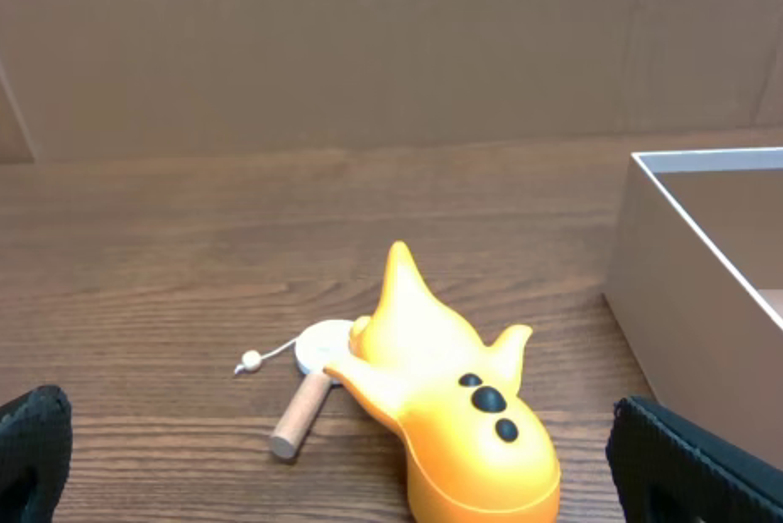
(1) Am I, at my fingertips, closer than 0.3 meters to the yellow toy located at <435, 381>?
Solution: Yes.
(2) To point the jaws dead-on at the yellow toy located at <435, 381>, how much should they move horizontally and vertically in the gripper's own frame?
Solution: 0.040 meters to the right, then 0.097 meters down.
